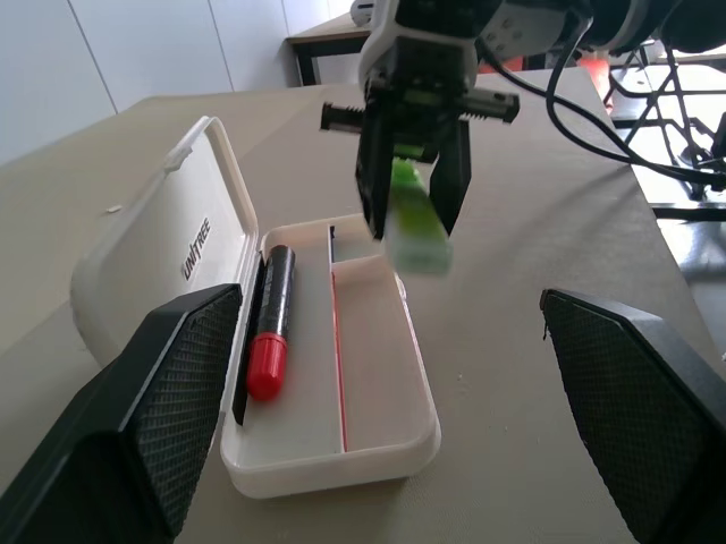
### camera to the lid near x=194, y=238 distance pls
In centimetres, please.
~23.3 cm

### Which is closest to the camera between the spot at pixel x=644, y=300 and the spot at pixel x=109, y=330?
the spot at pixel x=109, y=330

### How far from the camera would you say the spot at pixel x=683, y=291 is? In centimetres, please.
~25.4 cm

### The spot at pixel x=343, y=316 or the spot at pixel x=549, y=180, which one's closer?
the spot at pixel x=343, y=316

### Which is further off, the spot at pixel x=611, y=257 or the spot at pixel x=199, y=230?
the spot at pixel x=611, y=257

